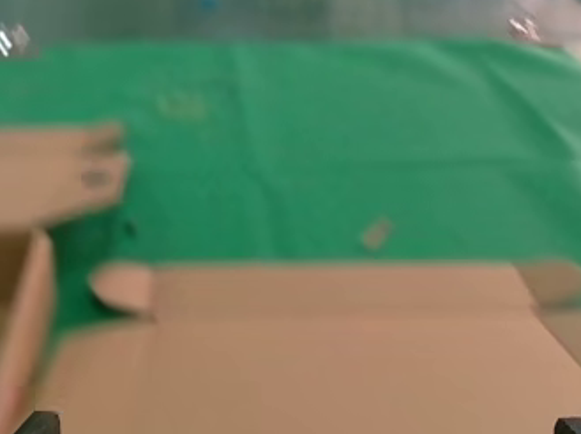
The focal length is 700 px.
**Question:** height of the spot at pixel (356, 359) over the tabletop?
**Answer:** Its height is 1.9 cm.

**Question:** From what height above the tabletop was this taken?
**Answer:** The camera is at 29.5 cm.

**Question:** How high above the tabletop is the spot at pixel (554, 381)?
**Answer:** Its height is 2.9 cm.

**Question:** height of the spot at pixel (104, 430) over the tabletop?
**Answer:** It's 3.1 cm up.

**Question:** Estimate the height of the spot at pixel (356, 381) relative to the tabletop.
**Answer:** It's 2.5 cm up.

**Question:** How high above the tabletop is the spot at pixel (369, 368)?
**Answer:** It's 2.2 cm up.

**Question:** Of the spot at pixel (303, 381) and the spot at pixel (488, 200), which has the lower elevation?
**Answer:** It's the spot at pixel (488, 200).

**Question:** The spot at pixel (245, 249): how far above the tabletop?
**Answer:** Its height is 0.0 cm.

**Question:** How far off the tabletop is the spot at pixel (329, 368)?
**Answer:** It's 2.1 cm up.

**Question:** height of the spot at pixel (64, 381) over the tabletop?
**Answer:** Its height is 1.8 cm.

